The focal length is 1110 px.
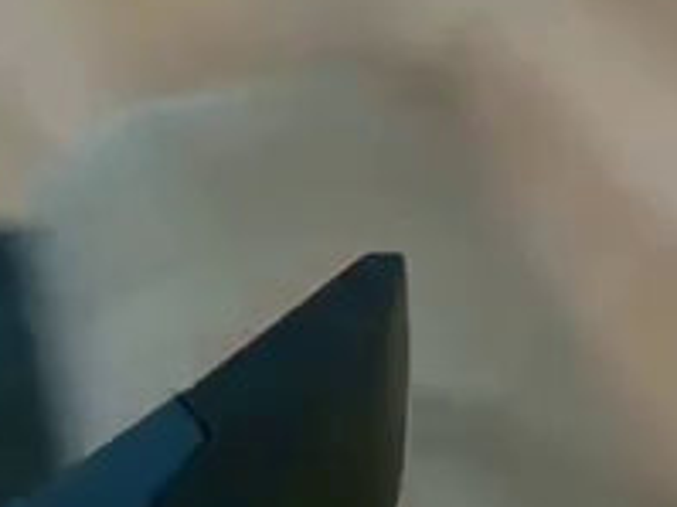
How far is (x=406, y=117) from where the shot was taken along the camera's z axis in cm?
30.5

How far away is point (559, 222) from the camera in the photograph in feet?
0.946

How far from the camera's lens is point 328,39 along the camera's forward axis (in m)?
0.313

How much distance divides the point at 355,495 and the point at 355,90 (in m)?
0.236

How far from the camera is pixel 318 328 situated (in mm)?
88

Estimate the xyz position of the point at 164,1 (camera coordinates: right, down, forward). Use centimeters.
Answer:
(-5.1, -7.7, 34.1)

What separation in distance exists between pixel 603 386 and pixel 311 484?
0.234 metres

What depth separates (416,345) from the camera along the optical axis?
12.68 inches

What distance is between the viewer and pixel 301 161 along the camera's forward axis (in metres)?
0.327

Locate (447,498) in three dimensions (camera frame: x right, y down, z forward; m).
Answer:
(0.033, 0.070, 0.329)

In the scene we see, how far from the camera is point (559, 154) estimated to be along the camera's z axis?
283 mm

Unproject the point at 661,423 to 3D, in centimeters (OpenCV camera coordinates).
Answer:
(8.5, 4.5, 28.7)

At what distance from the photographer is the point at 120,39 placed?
1.160 feet

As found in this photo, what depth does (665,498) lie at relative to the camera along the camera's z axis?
0.292 metres

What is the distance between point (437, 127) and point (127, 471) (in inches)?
9.47

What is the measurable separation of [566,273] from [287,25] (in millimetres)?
107
